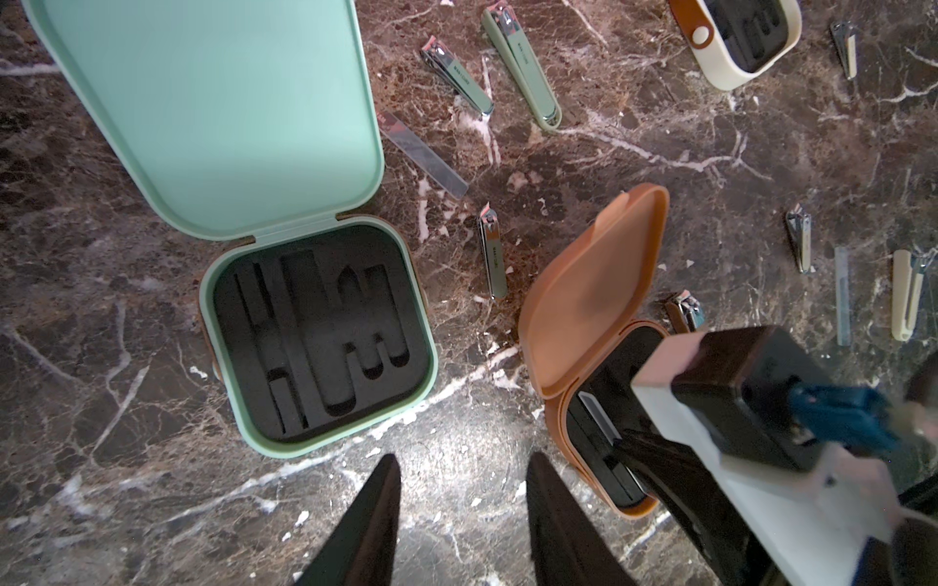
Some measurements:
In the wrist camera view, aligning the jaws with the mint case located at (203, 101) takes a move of 4.3 in to the left and 3.5 in up.
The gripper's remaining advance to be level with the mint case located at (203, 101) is 3.7 in.
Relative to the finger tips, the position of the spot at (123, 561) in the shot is lower.
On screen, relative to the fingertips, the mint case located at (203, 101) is higher.
